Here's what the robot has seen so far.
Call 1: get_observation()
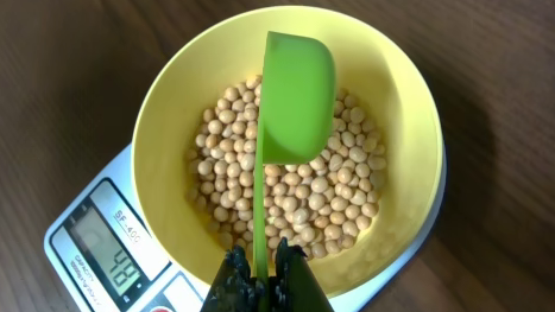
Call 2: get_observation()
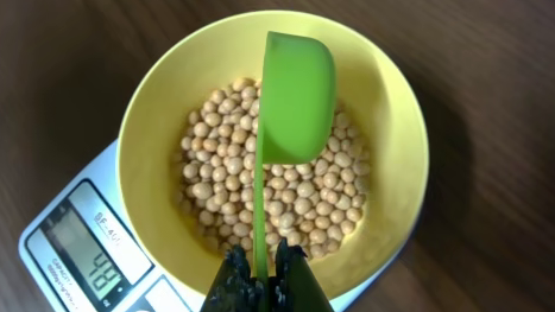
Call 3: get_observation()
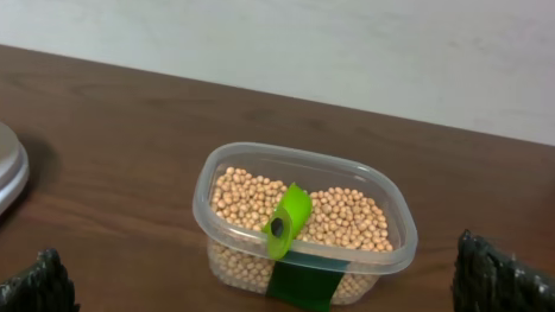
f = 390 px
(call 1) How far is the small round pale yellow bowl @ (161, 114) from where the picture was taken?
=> approximately 167 millimeters
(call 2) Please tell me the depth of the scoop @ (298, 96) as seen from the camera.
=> approximately 124 millimeters
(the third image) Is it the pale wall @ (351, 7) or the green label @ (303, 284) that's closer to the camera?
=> the green label
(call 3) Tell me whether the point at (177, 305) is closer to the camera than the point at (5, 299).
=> no
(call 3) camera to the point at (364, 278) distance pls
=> approximately 276 millimeters
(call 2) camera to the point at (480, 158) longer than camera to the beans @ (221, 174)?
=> yes
